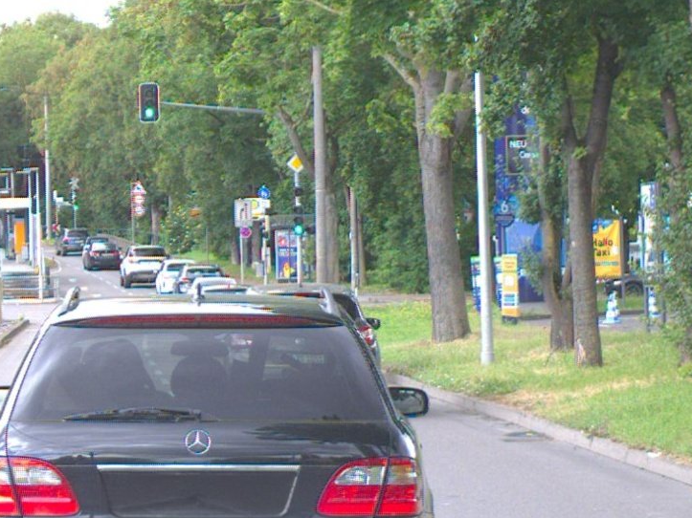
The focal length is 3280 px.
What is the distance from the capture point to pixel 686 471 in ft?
84.7

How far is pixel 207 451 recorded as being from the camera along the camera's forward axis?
11575 mm

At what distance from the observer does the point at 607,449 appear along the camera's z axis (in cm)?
2954

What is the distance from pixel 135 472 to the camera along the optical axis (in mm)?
11461

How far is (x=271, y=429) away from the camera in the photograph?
11.6 meters

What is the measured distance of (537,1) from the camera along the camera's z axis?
118ft

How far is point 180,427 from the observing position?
37.7 feet

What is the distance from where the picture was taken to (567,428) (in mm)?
32839

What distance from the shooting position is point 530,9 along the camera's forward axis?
36.2 metres
